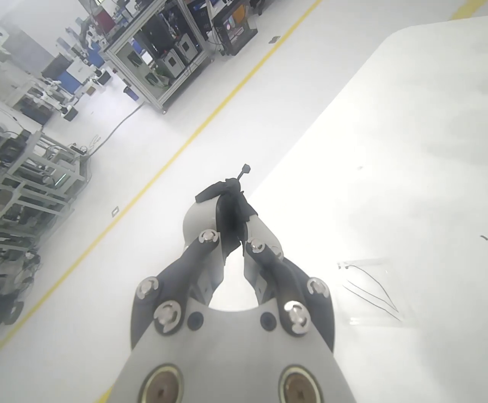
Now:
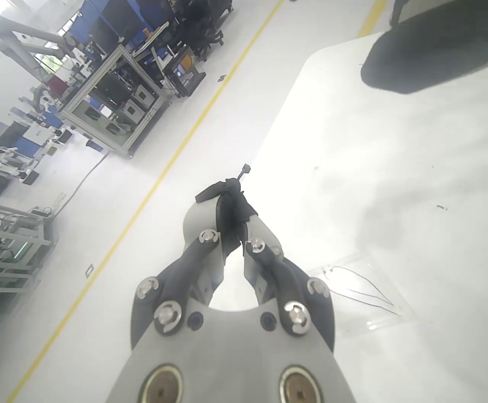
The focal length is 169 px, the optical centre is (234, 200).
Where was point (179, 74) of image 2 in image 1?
[228, 27]
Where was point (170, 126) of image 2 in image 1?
[207, 87]
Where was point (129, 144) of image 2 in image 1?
[164, 98]
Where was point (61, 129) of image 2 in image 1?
[102, 70]
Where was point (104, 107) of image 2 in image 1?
[145, 53]
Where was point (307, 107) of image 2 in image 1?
[370, 98]
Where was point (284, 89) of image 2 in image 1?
[342, 66]
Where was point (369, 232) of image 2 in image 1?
[397, 243]
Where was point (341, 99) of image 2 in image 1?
[413, 96]
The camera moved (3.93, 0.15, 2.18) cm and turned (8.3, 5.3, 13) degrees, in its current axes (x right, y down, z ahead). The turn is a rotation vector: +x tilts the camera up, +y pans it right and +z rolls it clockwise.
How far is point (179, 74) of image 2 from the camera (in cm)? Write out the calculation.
Same point in image 1: (228, 27)
Lens distortion: small
Corrected for the turn = (228, 27) rotated by (-8.3, -5.3, -13) degrees = (182, 75)
Parallax in x = 182 - 179 = 3 px, too small to triangulate
Estimated depth ≈ 252.7 cm
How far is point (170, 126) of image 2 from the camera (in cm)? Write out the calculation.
Same point in image 1: (207, 87)
Lens distortion: small
Corrected for the turn = (207, 87) rotated by (-8.3, -5.3, -13) degrees = (173, 127)
Parallax in x = 173 - 170 = 3 px, too small to triangulate
Estimated depth ≈ 256.4 cm
